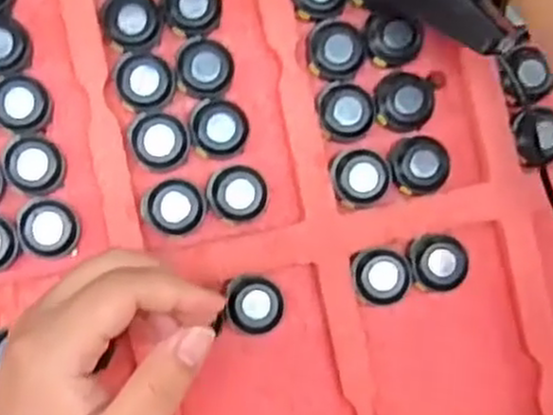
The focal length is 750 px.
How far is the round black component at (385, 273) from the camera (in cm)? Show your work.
Opposite edges: (353, 276), (411, 276)
True size ≈ 2.9 cm
Size in the image = 411 - 353 = 58 px
Depth = focal length × true size / size in the image = 750 × 2.9 / 58 = 37.5 cm
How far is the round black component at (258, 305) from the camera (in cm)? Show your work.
Opposite edges: (255, 276), (255, 335)
True size ≈ 2.9 cm
Size in the image = 335 - 276 = 59 px
Depth = focal length × true size / size in the image = 750 × 2.9 / 59 = 36.9 cm
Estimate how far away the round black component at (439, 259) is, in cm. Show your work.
Opposite edges: (411, 261), (469, 261)
True size ≈ 2.9 cm
Size in the image = 469 - 411 = 58 px
Depth = focal length × true size / size in the image = 750 × 2.9 / 58 = 37.5 cm
